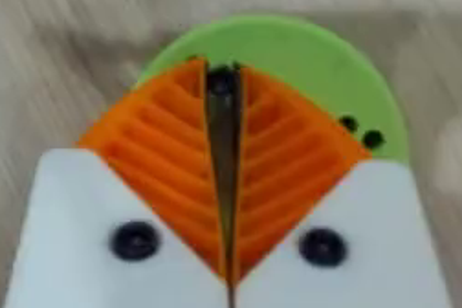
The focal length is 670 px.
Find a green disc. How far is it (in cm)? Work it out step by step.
Position in the image: (330, 74)
Edge pixels: (178, 37), (398, 107)
Span in the image = √((398 - 178)² + (107 - 37)²) = 231 px
Actual span ≈ 6.8 cm
Distance = focal length · actual span / span in the image = 670 · 6.8 / 231 = 19.7 cm
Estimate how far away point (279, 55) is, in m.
0.200
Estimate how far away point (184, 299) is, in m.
0.123
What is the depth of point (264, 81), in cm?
18.1
